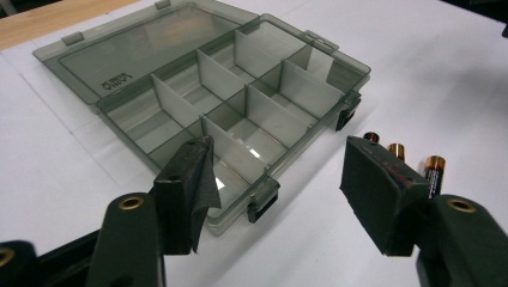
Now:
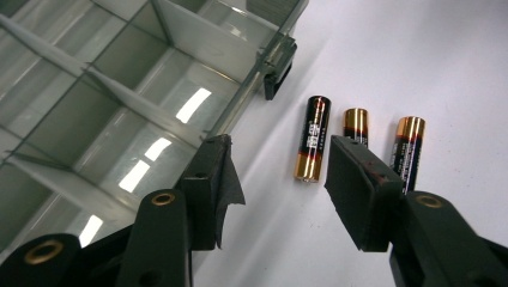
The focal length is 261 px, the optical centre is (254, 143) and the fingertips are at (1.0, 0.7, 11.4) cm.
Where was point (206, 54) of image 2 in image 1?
[301, 97]
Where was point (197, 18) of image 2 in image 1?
[306, 72]
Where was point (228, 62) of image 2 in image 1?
[315, 104]
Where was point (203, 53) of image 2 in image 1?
[299, 97]
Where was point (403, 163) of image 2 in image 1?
[430, 180]
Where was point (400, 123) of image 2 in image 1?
[428, 159]
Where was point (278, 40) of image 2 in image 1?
[351, 93]
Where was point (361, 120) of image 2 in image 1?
[400, 151]
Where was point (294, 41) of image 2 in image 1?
[360, 96]
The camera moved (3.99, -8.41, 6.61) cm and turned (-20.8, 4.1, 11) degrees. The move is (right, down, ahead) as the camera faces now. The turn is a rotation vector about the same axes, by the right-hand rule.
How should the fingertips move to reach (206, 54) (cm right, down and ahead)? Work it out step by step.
Match in image 1: (301, 97)
Lens distortion: small
Without the rotation = (301, 97) rotated by (20.8, -4.1, -11) degrees = (266, -19)
Parallax in y = -19 - 54 = -73 px
Pixels from centre = -19 - 143 = -162 px
Depth = (focal length × move down - pixels from centre × move ahead) / parallax = (261 × (-8.41) - (-162) × 6.61) / (-73) = (-2195.01 - (-1070.82)) / (-73) = -1124.19 / (-73) = 15.4 cm
Right of the camera = (x - centre x) × depth / focal length = (206 - 254) × 15.4 / 261 = -2.8 cm
Down from the camera = (y - centre y) × depth / focal length = (54 - 143) × 15.4 / 261 = -5.3 cm
From the fingertips = (right, down, depth) - fingertips = (-2.8, -5.3, 15.4) - (1.0, 0.7, 11.4) = (-3.8, -6.0, 4.0) cm
Between the fingers? no
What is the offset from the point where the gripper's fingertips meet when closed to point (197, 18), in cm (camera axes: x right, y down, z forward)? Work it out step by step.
Match in image 1: (306, 72)
Lens distortion: small
Without the rotation = (306, 72) rotated by (20.8, -4.1, -11) degrees = (268, -54)
Parallax in y = -54 - 18 = -72 px
Pixels from centre = -54 - 143 = -197 px
Depth = (focal length × move down - pixels from centre × move ahead) / parallax = (261 × (-8.41) - (-197) × 6.61) / (-72) = (-2195.01 - (-1302.17)) / (-72) = -892.84 / (-72) = 12.4 cm
Right of the camera = (x - centre x) × depth / focal length = (197 - 254) × 12.4 / 261 = -2.7 cm
Down from the camera = (y - centre y) × depth / focal length = (18 - 143) × 12.4 / 261 = -5.9 cm
From the fingertips = (right, down, depth) - fingertips = (-2.7, -5.9, 12.4) - (1.0, 0.7, 11.4) = (-3.7, -6.6, 1.0) cm
Between the fingers? no
